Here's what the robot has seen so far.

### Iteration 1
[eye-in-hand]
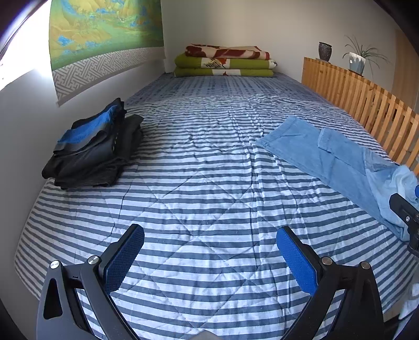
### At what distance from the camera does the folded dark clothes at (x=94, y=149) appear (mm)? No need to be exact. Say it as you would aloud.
three hundred eleven millimetres


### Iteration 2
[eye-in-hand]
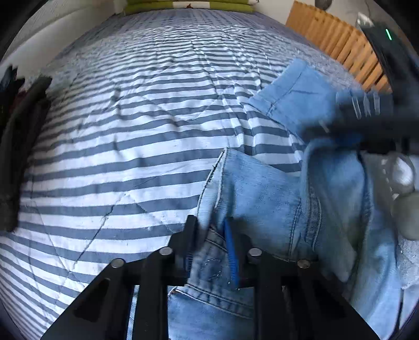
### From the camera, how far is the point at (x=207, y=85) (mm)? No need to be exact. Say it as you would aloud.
two hundred five millimetres

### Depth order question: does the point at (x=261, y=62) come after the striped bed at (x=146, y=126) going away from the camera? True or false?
true

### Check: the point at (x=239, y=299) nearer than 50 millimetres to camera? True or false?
false

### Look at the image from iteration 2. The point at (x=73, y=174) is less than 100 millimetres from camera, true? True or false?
false

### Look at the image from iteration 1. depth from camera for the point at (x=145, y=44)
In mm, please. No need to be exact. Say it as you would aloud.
nine hundred forty-five millimetres


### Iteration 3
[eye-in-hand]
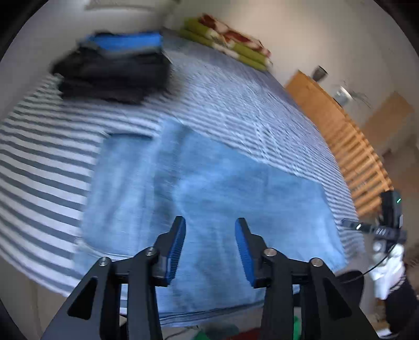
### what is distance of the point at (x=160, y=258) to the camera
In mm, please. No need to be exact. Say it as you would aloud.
seventy-one millimetres

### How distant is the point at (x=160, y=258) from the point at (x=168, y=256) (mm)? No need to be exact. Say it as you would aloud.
four millimetres

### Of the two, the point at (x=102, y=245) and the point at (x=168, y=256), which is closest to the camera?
the point at (x=168, y=256)

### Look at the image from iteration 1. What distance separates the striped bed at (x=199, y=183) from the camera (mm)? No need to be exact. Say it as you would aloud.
three hundred forty-six millimetres

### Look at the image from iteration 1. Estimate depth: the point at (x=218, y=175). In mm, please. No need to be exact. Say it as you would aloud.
three hundred fifty-eight millimetres

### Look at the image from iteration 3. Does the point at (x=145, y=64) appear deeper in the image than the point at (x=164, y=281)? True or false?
true

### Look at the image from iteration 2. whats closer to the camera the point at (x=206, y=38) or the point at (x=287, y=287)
the point at (x=287, y=287)

